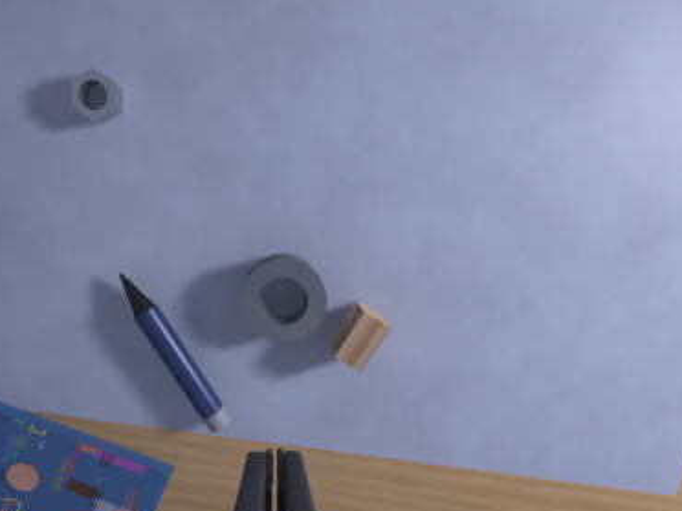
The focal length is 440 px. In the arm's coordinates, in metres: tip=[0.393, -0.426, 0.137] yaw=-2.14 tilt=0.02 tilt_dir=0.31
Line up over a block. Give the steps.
Block: pixel (360, 336)
Going straight down, the gripper lands at: (278, 293)
Error right in the image ≈ 0.053 m
Error up in the image ≈ -0.021 m
Image right, in the arm's axes = (cos(yaw), sin(yaw)) = (cos(-2.14), sin(-2.14)) = (-0.539, -0.842)
Image up, in the arm's axes = (-sin(yaw), cos(yaw)) = (0.842, -0.539)
Move = error right × image right + error up × image up = 0.053 × (-0.539, -0.842) + (-0.021) × (0.842, -0.539) = (-0.046, -0.033) m
Goal = tip + move = (0.393, -0.426) + (-0.046, -0.033) = (0.347, -0.459) m
Length of the move = √((-0.046)² + (-0.033)²) = 0.057 m
Lined up before the move (within 0.02 m)? 0.057 ≥ 0.02, so no
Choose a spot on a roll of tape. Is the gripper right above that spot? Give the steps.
Roll of tape: pixel (292, 321)
Going straight down, the gripper lands at: (278, 293)
Error right in the image ≈ 0.009 m
Error up in the image ≈ -0.014 m
Image right, in the arm's axes = (cos(yaw), sin(yaw)) = (cos(-2.14), sin(-2.14)) = (-0.539, -0.842)
Image up, in the arm's axes = (-sin(yaw), cos(yaw)) = (0.842, -0.539)
Move = error right × image right + error up × image up = 0.009 × (-0.539, -0.842) + (-0.014) × (0.842, -0.539) = (-0.017, 0.000) m
Goal = tip + move = (0.393, -0.426) + (-0.017, 0.000) = (0.376, -0.426) m
Length of the move = √((-0.017)² + 0.000²) = 0.017 m
Lined up (within 0.02 m)? 0.017 < 0.02, so yes
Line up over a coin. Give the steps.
Coin: pixel (22, 477)
Going straight down, the gripper lands at: (278, 293)
Error right in the image ≈ -0.188 m
Error up in the image ≈ -0.138 m
Image right, in the arm's axes = (cos(yaw), sin(yaw)) = (cos(-2.14), sin(-2.14)) = (-0.539, -0.842)
Image up, in the arm's axes = (-sin(yaw), cos(yaw)) = (0.842, -0.539)
Move = error right × image right + error up × image up = -0.188 × (-0.539, -0.842) + (-0.138) × (0.842, -0.539) = (-0.015, 0.233) m
Goal = tip + move = (0.393, -0.426) + (-0.015, 0.233) = (0.378, -0.193) m
Length of the move = √((-0.015)² + 0.233²) = 0.233 m
Lined up before the move (within 0.02 m)? 0.233 ≥ 0.02, so no
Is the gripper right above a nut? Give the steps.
Nut: pixel (83, 94)
Going straight down, the gripper lands at: (278, 293)
Error right in the image ≈ -0.118 m
Error up in the image ≈ 0.125 m
Image right, in the arm's axes = (cos(yaw), sin(yaw)) = (cos(-2.14), sin(-2.14)) = (-0.539, -0.842)
Image up, in the arm's axes = (-sin(yaw), cos(yaw)) = (0.842, -0.539)
Move = error right × image right + error up × image up = -0.118 × (-0.539, -0.842) + 0.125 × (0.842, -0.539) = (0.169, 0.032) m
Goal = tip + move = (0.393, -0.426) + (0.169, 0.032) = (0.562, -0.394) m
Length of the move = √(0.169² + 0.032²) = 0.172 m
Lined up (within 0.02 m)? 0.172 ≥ 0.02, so no
